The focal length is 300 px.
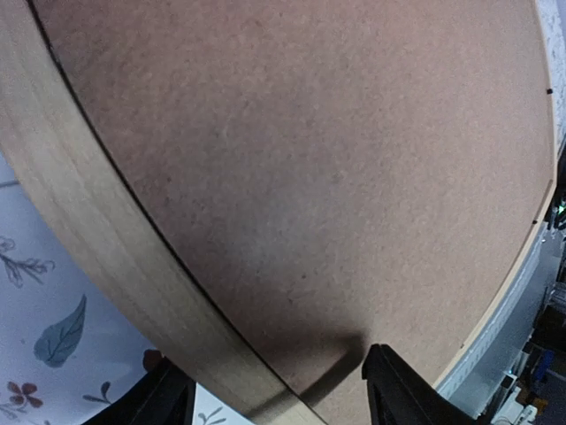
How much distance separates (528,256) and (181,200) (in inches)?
15.61

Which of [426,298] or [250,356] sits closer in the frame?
[250,356]

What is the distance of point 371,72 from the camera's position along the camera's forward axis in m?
0.089

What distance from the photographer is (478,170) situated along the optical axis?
0.129m

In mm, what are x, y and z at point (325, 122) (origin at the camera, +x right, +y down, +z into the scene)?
(13, -25, 84)

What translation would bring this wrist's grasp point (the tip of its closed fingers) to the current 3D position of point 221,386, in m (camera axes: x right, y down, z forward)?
(-0.019, 0.005, -0.010)

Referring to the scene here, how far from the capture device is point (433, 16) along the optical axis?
97mm

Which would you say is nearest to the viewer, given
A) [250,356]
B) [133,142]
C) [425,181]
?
[133,142]

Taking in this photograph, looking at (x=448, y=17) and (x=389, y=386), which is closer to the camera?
(x=389, y=386)

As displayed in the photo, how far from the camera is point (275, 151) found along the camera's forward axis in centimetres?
7.9

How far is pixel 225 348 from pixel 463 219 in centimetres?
12.2

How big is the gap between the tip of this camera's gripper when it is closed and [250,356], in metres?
0.013

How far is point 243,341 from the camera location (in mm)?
85

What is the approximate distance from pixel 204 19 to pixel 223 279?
67 millimetres

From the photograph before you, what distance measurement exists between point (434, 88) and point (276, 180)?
7.8 centimetres

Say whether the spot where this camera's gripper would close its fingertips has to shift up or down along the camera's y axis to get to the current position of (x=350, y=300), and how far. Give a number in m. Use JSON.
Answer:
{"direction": "up", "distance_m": 0.019}

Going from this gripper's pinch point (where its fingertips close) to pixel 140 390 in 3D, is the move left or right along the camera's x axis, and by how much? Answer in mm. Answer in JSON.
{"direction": "left", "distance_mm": 36}

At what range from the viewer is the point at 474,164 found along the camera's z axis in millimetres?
126

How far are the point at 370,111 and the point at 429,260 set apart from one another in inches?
2.84

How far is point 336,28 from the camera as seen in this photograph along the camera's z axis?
0.260 feet

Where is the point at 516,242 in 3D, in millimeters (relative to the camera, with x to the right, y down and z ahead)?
(185, 26, 185)

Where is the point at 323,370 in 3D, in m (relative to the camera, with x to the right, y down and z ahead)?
(0.017, 0.062, 0.104)

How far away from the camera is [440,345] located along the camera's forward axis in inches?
5.92

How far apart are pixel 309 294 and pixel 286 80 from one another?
6.5 cm

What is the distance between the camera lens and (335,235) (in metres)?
0.094

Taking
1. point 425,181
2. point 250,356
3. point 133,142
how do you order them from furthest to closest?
point 425,181
point 250,356
point 133,142
